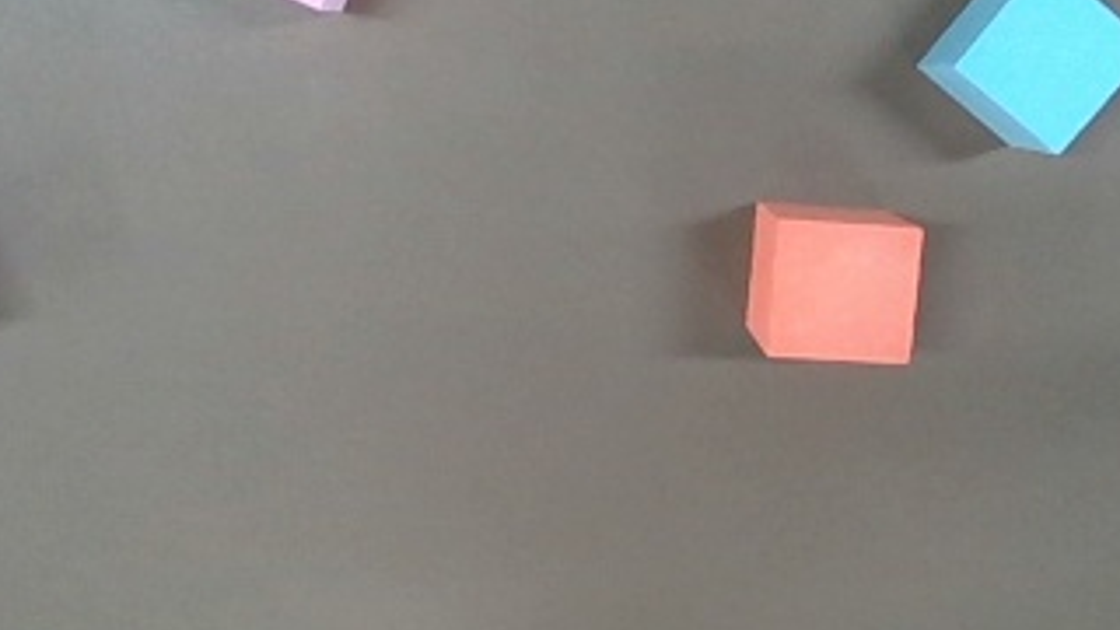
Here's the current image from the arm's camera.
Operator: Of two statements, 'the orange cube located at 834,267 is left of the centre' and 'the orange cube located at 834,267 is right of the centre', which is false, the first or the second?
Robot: the first
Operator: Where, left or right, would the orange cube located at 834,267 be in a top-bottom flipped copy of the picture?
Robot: right
